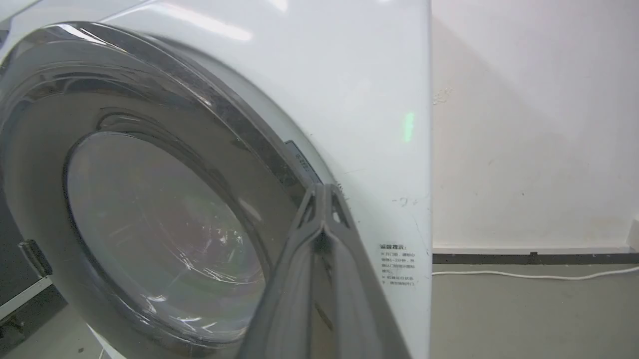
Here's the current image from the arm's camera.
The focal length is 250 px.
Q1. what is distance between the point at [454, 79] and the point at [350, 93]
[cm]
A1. around 56.8 cm

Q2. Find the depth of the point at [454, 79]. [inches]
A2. around 23.9 in

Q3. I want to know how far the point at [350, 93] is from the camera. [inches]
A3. around 7.0 in

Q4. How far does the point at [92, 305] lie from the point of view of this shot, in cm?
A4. around 35.2 cm

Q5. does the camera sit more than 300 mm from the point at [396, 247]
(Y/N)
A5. N

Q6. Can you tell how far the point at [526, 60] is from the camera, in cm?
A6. around 55.1 cm

